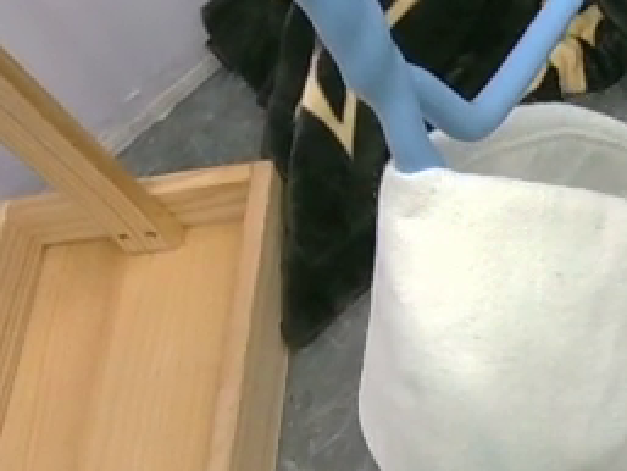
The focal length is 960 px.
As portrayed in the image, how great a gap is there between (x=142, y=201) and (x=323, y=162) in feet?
0.44

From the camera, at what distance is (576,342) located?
0.10 metres

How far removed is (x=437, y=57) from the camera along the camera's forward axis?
2.073 ft

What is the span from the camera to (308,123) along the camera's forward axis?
0.64m

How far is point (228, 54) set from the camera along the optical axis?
30.96 inches

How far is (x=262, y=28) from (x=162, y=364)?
0.884 feet

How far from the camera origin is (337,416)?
60.7cm

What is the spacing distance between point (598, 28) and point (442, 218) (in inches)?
22.85

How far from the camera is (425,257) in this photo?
10.0 centimetres

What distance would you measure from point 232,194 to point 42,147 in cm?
12.6

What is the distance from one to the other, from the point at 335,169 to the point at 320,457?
7.46 inches

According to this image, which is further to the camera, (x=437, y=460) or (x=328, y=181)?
(x=328, y=181)

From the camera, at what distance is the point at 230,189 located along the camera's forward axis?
2.240ft

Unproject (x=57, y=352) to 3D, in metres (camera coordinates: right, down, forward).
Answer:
(-0.184, 0.087, 0.731)

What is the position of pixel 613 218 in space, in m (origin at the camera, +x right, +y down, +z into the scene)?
(0.034, -0.002, 0.104)

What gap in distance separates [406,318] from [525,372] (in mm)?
15

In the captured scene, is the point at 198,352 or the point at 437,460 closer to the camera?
the point at 437,460

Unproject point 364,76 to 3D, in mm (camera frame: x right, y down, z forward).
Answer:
(5, -15, 92)

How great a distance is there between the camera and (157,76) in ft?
2.63

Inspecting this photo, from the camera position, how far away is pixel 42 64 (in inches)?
29.55
